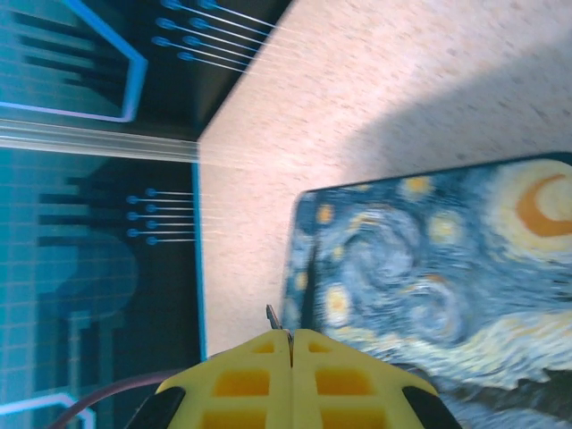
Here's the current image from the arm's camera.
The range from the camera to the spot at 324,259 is 21.3 cm.
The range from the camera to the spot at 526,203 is 11.5 cm.
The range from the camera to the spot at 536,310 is 11.2 cm.
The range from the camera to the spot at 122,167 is 76.9 cm.
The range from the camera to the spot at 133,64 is 53.5 cm.
